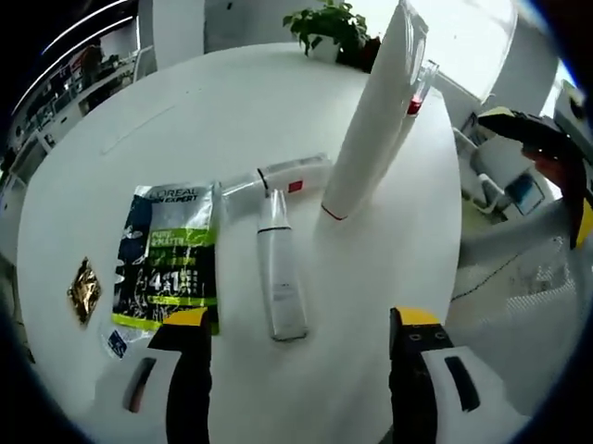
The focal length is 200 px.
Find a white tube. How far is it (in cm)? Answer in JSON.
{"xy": [287, 321], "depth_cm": 11.7}
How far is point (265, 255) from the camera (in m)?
0.14
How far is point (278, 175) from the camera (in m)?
0.18
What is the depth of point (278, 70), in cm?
45.7
